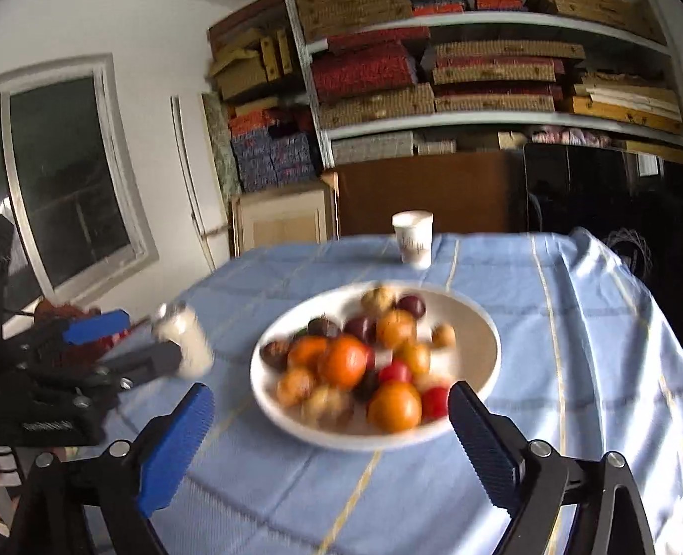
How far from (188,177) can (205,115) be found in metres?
0.40

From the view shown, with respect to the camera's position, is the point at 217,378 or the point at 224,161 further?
the point at 224,161

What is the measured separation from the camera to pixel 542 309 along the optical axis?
346 millimetres

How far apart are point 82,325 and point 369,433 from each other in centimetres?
24.4

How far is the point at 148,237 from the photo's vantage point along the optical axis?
1313 millimetres

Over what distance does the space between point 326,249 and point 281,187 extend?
3.454ft

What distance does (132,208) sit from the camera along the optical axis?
4.088ft

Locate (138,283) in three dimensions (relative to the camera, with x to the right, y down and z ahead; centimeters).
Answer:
(-96.5, 1.3, 123.7)

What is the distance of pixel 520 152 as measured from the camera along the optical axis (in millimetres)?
1029

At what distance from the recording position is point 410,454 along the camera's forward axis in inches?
8.39

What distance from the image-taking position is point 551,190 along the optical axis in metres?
0.95

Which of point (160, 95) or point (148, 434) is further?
point (160, 95)

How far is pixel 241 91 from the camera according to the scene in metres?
1.46

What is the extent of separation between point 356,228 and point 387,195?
226 millimetres

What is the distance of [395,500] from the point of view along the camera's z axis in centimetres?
17.7

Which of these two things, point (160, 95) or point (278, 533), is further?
point (160, 95)

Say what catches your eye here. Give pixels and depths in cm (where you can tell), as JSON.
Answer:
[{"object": "white paper cup", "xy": [412, 237], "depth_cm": 51.5}, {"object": "silver can", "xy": [183, 342]}, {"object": "white bowl", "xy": [475, 340], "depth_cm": 29.8}]

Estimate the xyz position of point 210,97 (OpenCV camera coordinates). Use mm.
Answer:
(-755, -1080, 1476)
